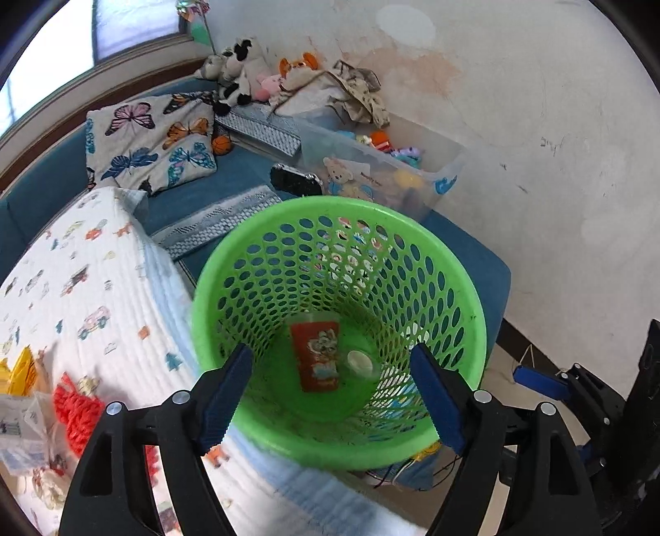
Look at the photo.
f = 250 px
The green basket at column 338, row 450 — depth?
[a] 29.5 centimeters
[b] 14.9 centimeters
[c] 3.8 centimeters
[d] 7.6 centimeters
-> b
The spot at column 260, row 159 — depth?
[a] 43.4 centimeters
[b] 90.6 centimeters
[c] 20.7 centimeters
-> b
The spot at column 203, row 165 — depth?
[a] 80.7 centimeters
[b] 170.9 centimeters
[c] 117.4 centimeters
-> a
